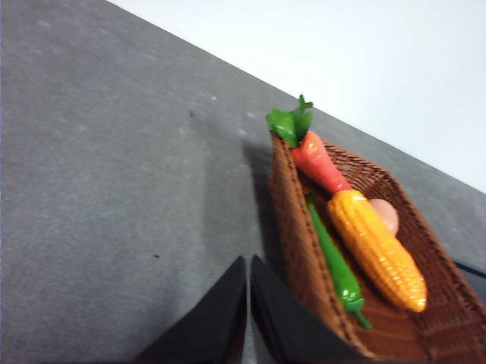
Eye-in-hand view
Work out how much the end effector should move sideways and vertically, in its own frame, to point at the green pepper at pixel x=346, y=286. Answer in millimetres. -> Right 78 millimetres, down 106 millimetres
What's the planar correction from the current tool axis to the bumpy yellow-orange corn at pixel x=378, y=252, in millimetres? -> Right 123 millimetres, down 108 millimetres
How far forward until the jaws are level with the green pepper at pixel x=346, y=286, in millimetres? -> Approximately 128 millimetres
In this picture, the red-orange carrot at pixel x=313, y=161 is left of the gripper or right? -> Right
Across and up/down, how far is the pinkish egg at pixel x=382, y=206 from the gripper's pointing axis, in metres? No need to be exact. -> Right 0.16 metres, down 0.10 metres
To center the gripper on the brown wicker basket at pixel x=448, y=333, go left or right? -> Right
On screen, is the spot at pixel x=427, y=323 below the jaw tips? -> Yes
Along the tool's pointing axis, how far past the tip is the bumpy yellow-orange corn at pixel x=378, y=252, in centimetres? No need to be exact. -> Approximately 18 centimetres
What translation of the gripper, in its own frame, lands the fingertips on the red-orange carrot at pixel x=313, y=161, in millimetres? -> Right 72 millimetres, down 43 millimetres, forward 269 millimetres
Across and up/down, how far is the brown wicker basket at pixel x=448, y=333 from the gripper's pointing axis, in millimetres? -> Right 183 millimetres, down 171 millimetres
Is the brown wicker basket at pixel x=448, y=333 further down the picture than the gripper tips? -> Yes
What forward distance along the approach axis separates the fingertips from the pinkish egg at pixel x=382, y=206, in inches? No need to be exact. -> Approximately 11 inches
